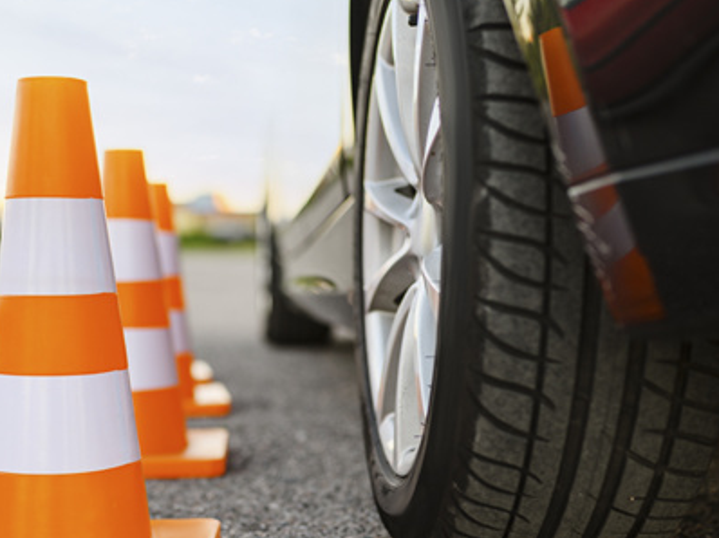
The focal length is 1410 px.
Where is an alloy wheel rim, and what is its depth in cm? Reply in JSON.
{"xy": [403, 226], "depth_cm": 143.3}
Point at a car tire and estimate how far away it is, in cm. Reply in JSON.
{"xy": [284, 309], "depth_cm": 342.7}
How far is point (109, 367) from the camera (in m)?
1.330
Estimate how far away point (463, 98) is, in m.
1.148
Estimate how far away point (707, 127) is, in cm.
97.3
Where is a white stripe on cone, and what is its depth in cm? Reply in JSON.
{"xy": [58, 423], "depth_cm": 130.2}
